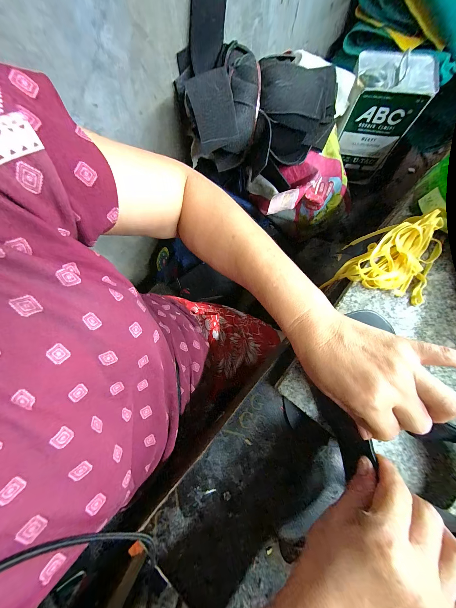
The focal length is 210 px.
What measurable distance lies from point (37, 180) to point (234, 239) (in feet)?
0.499

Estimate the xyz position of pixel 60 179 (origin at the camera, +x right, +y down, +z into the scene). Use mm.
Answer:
(-110, -81, 139)

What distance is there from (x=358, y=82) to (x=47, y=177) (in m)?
0.593

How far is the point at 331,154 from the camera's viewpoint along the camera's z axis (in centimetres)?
43.5

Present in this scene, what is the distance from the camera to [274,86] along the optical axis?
1.164 feet

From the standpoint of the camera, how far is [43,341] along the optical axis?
0.476ft

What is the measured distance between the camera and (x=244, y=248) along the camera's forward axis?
0.697ft

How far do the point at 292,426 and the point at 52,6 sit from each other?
575 mm

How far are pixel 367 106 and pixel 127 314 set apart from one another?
62.7cm

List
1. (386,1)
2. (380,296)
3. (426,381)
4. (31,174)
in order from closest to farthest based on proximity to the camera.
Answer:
1. (31,174)
2. (426,381)
3. (380,296)
4. (386,1)

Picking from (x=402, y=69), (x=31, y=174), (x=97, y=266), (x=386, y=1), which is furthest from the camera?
(x=386, y=1)

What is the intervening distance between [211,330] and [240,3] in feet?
1.962

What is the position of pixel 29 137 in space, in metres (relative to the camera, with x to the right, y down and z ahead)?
(-0.116, -0.097, 0.124)

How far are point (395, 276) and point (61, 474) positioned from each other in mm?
379

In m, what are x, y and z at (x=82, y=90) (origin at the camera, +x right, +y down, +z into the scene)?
(-0.220, -0.324, 0.322)

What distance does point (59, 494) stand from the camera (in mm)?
155

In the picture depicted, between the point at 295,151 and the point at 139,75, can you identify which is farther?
the point at 295,151

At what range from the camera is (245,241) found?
0.213 meters

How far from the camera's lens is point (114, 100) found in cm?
34.9

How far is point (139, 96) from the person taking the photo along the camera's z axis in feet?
1.198

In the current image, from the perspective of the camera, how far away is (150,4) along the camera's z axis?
30.3cm

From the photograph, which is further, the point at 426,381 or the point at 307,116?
the point at 307,116

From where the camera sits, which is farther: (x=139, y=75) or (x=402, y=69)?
(x=402, y=69)
